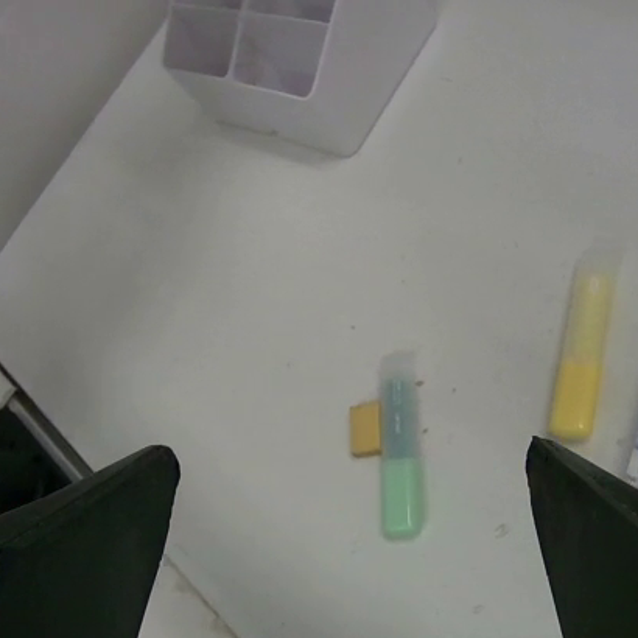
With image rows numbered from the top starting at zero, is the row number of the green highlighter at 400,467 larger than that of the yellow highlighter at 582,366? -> yes
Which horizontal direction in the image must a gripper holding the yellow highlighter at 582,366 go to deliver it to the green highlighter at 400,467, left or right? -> left
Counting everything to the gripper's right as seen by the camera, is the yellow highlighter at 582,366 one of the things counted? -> yes
